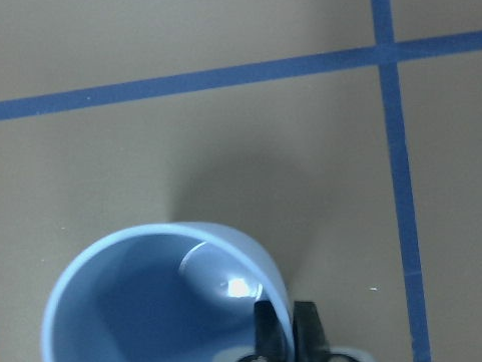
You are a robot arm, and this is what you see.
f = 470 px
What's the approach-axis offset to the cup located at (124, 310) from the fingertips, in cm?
Projected onto the approach axis, the distance from the fingertips to the cup located at (124, 310) comes to 4.0 cm.
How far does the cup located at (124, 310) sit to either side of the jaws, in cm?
The left/right displacement of the cup located at (124, 310) relative to the tool tip is 6.8 cm left.
